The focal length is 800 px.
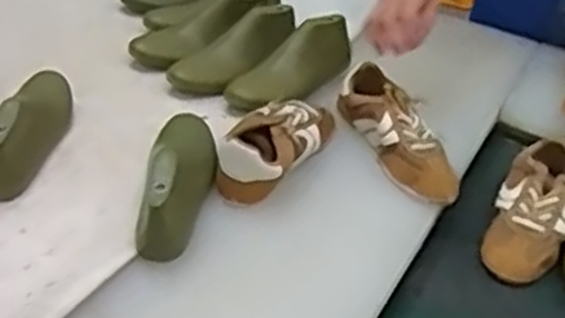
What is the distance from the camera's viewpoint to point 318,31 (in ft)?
3.681

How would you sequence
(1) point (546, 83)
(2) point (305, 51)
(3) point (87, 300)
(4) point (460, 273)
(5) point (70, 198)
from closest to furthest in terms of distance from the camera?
(3) point (87, 300) < (5) point (70, 198) < (4) point (460, 273) < (2) point (305, 51) < (1) point (546, 83)

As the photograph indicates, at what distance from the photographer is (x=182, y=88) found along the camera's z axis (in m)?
1.082

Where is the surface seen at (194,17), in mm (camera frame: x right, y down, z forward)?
(-132, -212, 1176)

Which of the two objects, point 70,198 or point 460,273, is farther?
point 460,273

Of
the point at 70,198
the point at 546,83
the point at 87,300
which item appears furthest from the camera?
the point at 546,83

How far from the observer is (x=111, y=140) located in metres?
0.969

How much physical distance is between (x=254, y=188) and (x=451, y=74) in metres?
0.439

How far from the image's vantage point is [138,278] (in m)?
0.795

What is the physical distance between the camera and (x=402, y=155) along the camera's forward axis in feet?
3.237

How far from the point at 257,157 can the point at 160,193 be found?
0.139 m

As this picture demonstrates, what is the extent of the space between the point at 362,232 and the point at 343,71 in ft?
1.045

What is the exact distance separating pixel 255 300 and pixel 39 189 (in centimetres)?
27.4

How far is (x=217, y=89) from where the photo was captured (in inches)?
42.93

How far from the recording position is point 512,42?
131.8cm

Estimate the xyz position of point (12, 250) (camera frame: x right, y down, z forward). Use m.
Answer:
(-0.279, 0.094, 0.805)

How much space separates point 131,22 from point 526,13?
0.627 m

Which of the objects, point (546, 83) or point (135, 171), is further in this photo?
point (546, 83)

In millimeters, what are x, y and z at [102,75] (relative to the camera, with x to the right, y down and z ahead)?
(-251, -116, 1086)

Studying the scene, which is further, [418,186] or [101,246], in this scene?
[418,186]

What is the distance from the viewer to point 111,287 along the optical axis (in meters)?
0.780

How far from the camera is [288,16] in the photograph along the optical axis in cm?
117.0

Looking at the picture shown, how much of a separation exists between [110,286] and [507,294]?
0.448 metres
